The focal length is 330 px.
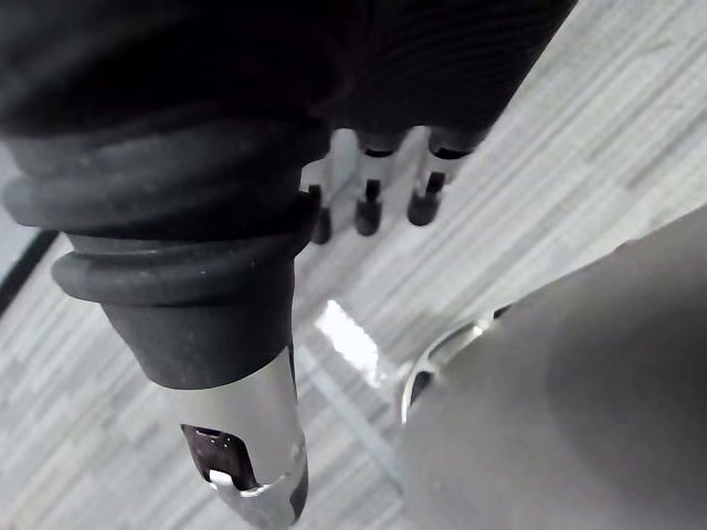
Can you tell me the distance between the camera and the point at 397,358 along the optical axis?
59.2cm

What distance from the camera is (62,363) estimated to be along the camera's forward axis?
91.1cm

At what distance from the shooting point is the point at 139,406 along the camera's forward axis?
31.18 inches

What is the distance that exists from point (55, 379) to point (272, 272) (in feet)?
3.891

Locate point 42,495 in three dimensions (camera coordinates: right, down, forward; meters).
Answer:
(-0.814, 0.586, 0.883)

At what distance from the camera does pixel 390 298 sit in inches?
23.97

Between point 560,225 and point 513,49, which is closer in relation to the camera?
point 513,49

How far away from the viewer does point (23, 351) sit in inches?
38.76

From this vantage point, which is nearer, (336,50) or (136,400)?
(336,50)

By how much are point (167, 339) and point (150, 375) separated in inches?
0.57

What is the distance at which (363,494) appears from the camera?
586mm

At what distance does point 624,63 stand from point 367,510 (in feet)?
2.825

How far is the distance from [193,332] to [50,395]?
1199 mm

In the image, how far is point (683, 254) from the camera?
12.7cm

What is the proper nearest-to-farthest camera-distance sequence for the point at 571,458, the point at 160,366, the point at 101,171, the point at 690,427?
the point at 101,171
the point at 160,366
the point at 690,427
the point at 571,458

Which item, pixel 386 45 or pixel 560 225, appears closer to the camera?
pixel 386 45

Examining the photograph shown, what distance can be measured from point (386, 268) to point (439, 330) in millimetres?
144

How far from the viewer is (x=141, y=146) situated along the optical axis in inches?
1.72

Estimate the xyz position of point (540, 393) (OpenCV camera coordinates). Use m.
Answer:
(0.090, 0.053, 0.154)

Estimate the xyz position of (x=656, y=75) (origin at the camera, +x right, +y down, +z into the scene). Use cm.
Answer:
(49.3, -32.0, 52.0)

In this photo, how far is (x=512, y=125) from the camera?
579mm

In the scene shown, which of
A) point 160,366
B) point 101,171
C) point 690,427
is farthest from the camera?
point 690,427

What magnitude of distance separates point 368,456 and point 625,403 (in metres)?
0.550
